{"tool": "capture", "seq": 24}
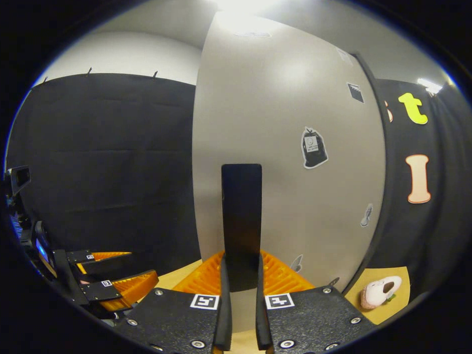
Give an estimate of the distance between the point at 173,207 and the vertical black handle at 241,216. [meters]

I'd say 0.846 meters.

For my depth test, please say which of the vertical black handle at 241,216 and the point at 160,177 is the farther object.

That would be the point at 160,177.

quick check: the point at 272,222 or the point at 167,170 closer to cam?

The nearer one is the point at 272,222.

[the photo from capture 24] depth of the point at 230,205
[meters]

0.119 meters or so.

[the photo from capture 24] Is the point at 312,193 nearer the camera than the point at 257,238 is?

No.

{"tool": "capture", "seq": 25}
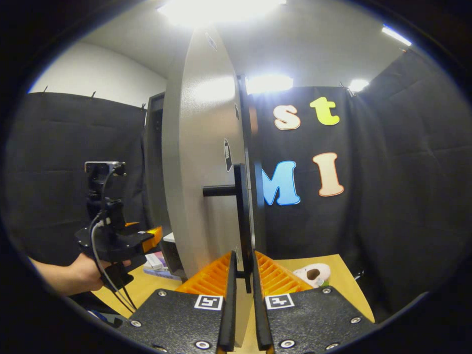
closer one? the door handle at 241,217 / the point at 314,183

The closer one is the door handle at 241,217.

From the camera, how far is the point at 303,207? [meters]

About 0.882 meters.

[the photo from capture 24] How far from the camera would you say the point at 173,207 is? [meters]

Around 0.867 meters.

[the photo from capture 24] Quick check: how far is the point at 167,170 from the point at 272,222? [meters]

Best guess: 0.817 meters.

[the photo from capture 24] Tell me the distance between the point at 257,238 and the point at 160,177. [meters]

Best guess: 0.833 meters.

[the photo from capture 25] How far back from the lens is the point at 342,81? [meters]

Estimated at 1.001 meters.

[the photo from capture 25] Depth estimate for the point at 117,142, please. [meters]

0.972 meters from the camera.

